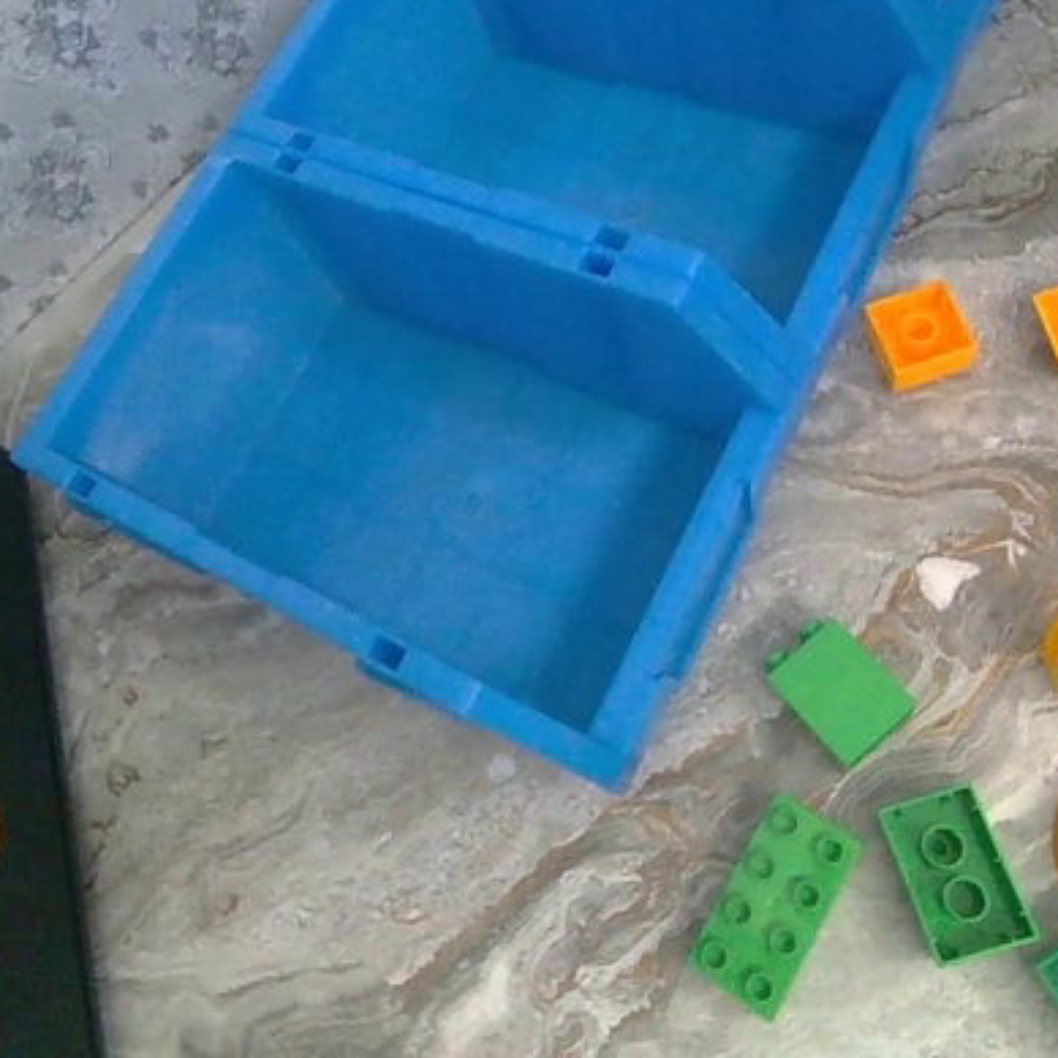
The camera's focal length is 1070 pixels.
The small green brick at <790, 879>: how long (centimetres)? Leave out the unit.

6.3

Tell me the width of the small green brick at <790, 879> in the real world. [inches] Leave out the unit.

1.2

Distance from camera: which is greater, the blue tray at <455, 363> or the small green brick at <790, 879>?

blue tray

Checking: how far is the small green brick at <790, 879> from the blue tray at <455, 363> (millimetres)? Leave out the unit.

248

